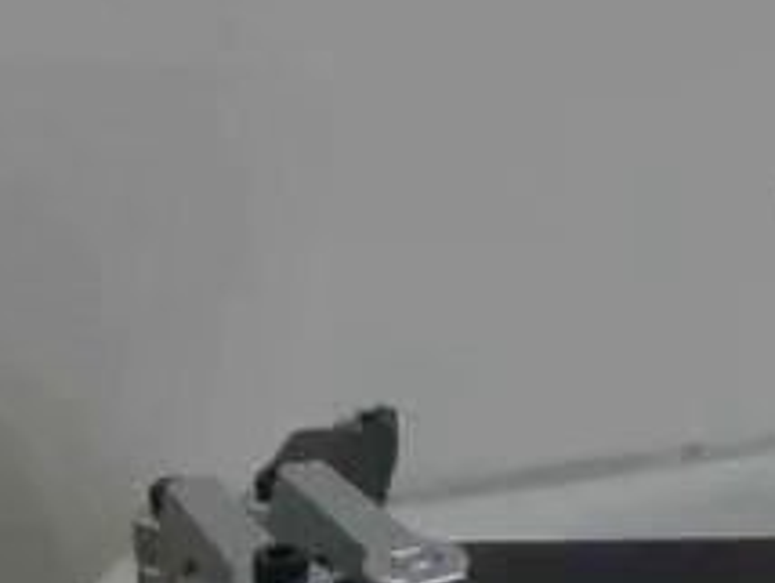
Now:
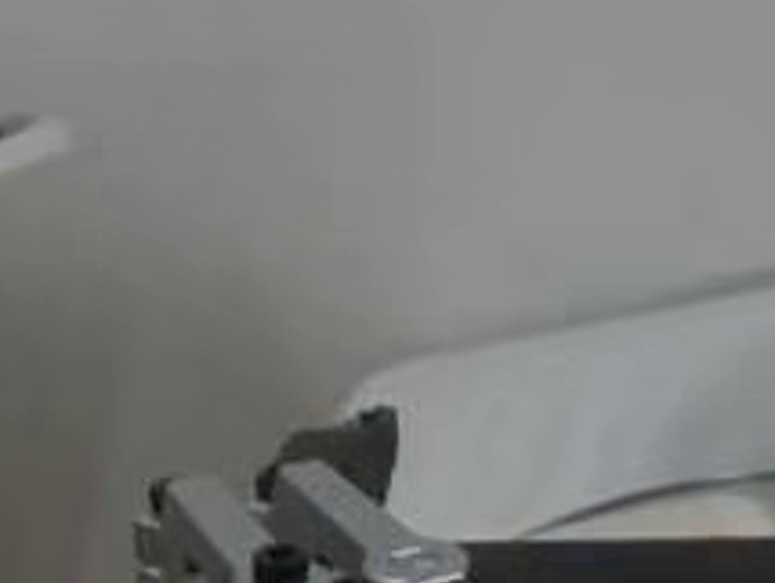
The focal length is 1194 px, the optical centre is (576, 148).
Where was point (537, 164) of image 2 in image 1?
[332, 332]
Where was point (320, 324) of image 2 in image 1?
[82, 488]
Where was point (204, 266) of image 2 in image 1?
out of view
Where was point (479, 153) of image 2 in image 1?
[272, 316]
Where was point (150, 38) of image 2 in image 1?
out of view
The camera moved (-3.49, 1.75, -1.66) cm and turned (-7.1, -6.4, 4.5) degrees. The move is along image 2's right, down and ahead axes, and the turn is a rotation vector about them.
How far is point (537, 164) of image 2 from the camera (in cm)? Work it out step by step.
Match in image 1: (332, 332)
Lens distortion: small
With the camera's turn undone = (332, 332) rotated by (7.1, 6.4, -4.5) degrees = (479, 194)
Parallax in x = 479 - 537 = -58 px
Pixels from centre = 479 - 576 = -97 px
Depth = (focal length × move right - pixels from centre × move ahead) / parallax = (1194 × (-3.49) - (-97) × (-1.66)) / (-58) = (-4167.06 - 161.02) / (-58) = -4328.08 / (-58) = 74.6 cm
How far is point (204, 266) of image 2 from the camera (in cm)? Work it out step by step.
Match in image 1: out of view, so can't triangulate
Estimated depth ≈ 80.2 cm
